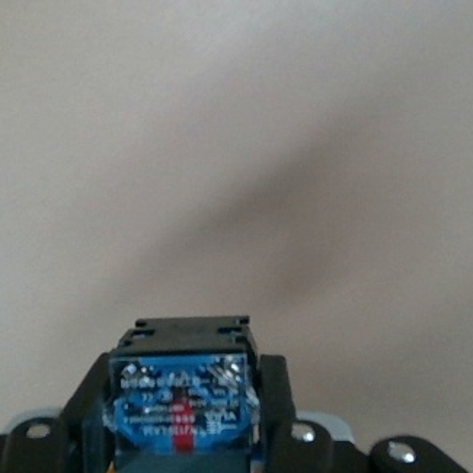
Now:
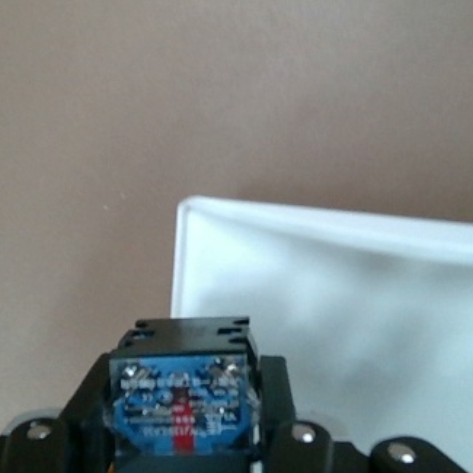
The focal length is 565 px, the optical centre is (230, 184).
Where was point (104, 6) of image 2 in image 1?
[68, 267]
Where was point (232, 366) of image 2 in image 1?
moved
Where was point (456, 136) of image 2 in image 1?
hidden
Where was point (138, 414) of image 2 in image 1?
moved
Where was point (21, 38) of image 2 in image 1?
[3, 269]
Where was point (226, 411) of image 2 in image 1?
moved
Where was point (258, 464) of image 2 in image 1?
moved
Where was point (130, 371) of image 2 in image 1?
moved
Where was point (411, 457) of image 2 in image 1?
on the gripper
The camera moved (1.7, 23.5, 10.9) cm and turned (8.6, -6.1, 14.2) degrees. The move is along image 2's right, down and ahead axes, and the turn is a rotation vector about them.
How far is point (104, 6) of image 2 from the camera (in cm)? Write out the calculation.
Match in image 1: (68, 267)
Lens distortion: small
Without the rotation = (68, 267) rotated by (-8.6, 6.1, -14.2) degrees = (162, 384)
Parallax in y = 384 - 6 = 378 px
Pixels from centre = 384 - 184 = 200 px
Depth = (focal length × move down - pixels from centre × move ahead) / parallax = (565 × 23.5 - 200 × 10.9) / 378 = (13277.5 - 2180) / 378 = 11097.5 / 378 = 29.4 cm
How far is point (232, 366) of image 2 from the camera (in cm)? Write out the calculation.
Match in image 1: it moved, so can't triangulate
Depth by eye ≈ 12.6 cm
